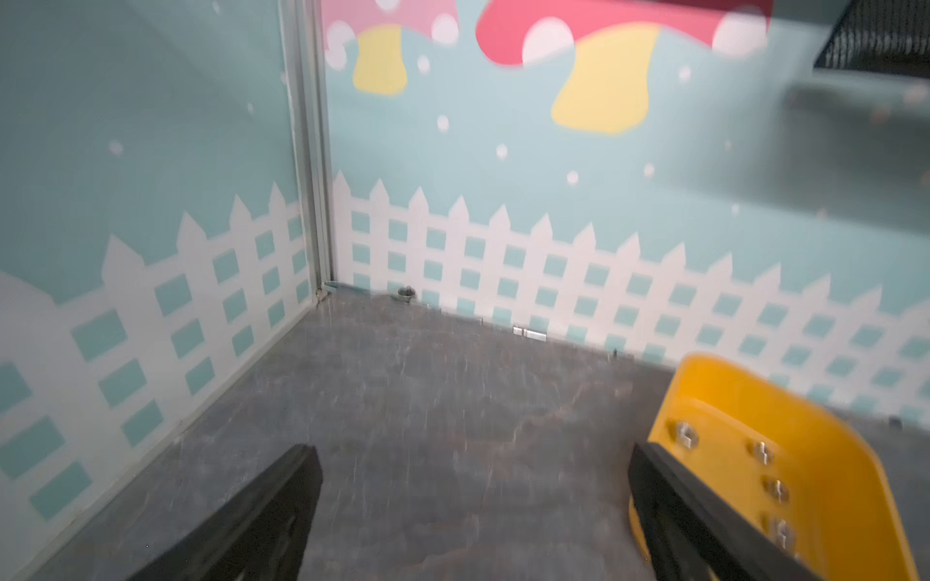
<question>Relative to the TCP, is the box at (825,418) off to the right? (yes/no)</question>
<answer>yes</answer>
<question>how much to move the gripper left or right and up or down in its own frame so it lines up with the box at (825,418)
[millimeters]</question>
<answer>363 to the right, 176 down</answer>
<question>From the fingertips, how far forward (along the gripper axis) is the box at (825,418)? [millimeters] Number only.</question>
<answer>172</answer>
